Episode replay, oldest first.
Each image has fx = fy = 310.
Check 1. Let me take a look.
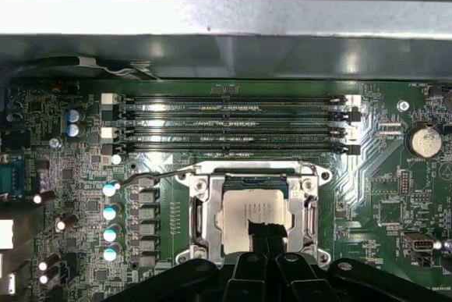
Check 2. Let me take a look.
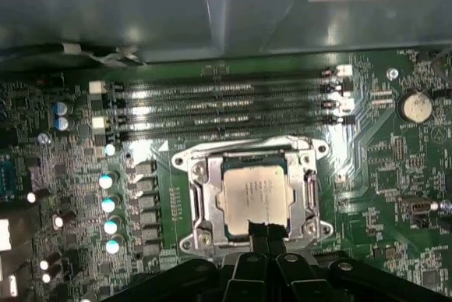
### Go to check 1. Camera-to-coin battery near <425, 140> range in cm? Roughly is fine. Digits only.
20

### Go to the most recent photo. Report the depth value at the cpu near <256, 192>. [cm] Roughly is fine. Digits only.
20

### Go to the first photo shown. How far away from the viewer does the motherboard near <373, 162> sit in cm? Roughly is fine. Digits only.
21

